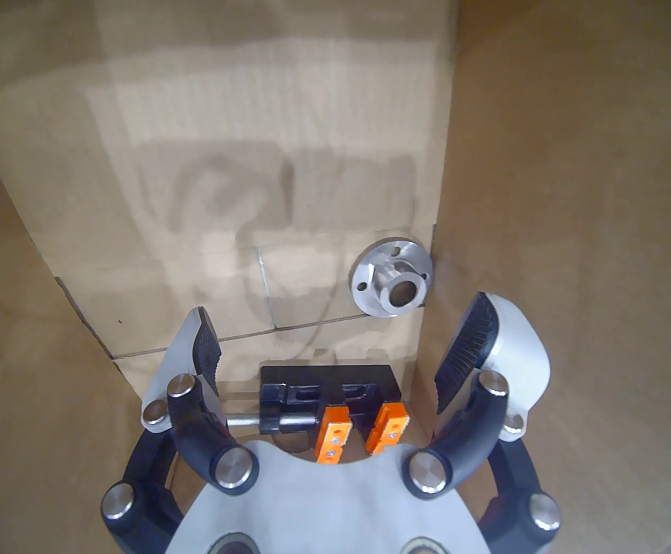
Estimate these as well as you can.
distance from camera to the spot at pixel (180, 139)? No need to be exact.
11 cm
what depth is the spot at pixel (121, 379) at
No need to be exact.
17 cm
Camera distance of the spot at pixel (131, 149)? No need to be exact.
11 cm
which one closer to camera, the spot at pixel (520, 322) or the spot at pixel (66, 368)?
the spot at pixel (520, 322)
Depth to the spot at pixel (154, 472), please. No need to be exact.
7 cm
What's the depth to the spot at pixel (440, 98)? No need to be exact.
13 cm
